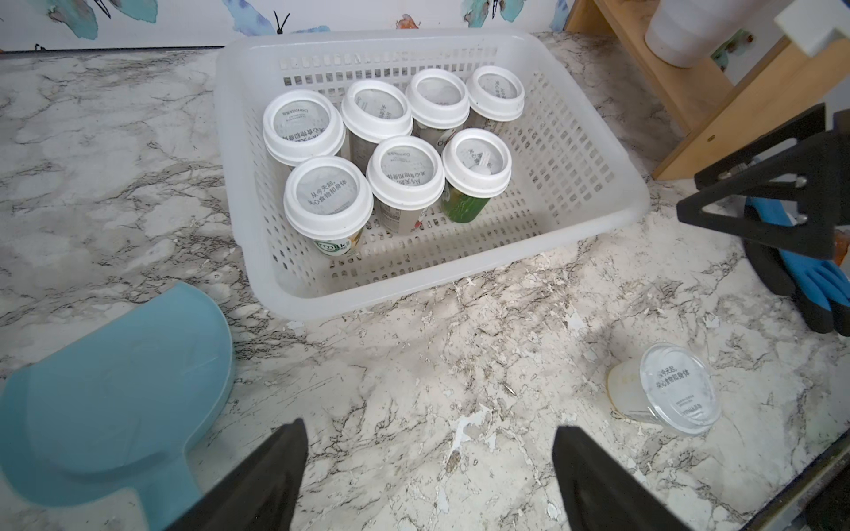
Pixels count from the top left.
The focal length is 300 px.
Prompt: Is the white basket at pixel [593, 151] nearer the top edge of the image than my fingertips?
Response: yes

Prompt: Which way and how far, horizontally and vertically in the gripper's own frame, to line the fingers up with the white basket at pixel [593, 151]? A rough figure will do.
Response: right by 17 cm, up by 5 cm

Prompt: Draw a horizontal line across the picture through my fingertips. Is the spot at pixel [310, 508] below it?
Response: yes

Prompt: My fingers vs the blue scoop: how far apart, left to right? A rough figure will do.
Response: left by 25 cm

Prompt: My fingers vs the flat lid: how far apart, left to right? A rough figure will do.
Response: right by 20 cm

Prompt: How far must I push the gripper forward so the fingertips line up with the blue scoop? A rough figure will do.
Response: 12 cm

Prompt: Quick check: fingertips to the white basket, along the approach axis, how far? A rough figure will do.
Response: 25 cm

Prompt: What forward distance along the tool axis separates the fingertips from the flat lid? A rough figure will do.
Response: 12 cm

